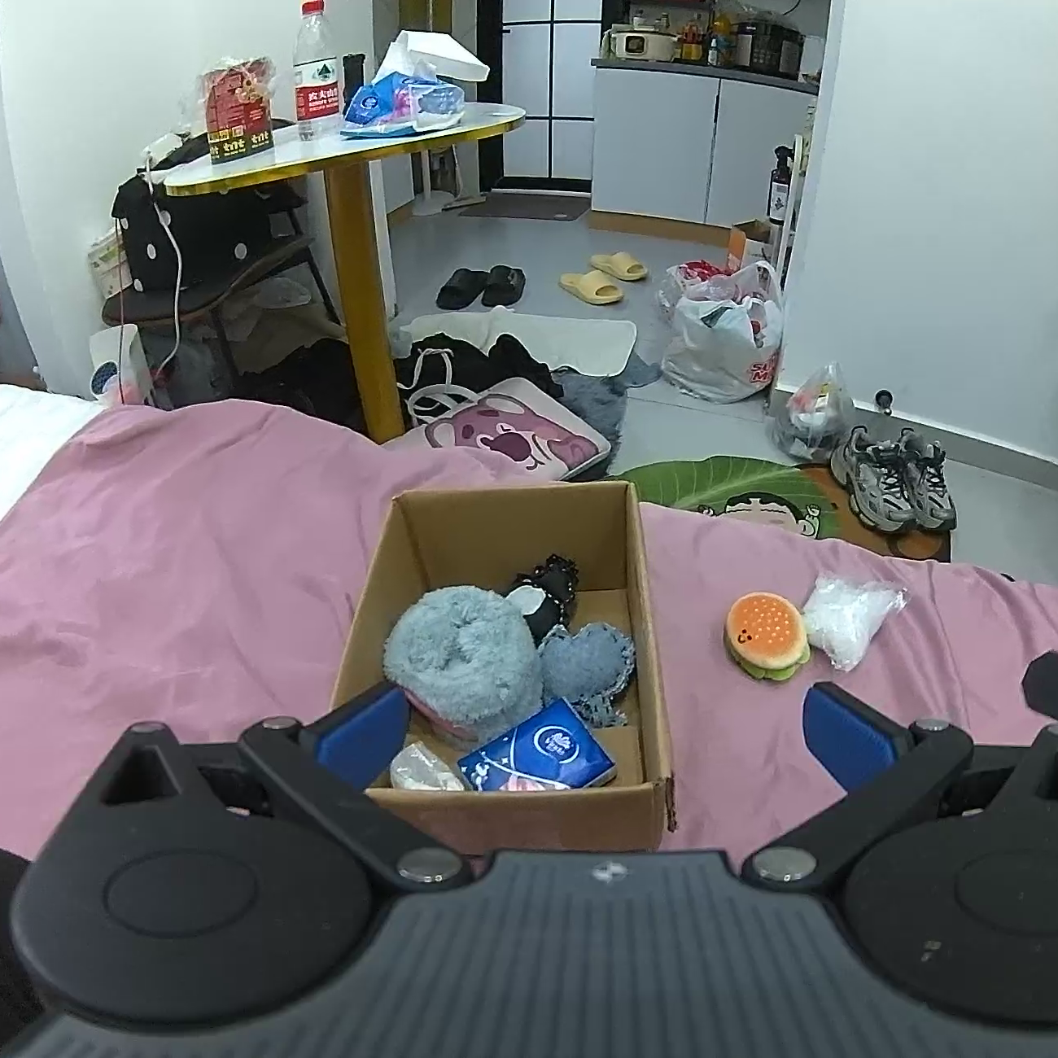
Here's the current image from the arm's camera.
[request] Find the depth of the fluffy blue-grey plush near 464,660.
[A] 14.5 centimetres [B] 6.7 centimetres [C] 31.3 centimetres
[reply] C
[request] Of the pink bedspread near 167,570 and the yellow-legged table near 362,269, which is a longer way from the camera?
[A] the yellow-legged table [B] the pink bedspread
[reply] A
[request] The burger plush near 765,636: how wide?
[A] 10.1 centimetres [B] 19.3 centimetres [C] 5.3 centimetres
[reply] C
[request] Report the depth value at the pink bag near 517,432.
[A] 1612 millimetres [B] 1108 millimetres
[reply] B
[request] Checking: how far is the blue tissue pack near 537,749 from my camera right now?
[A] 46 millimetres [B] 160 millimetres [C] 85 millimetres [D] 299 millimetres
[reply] D
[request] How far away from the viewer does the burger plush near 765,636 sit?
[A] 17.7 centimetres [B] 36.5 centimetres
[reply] B
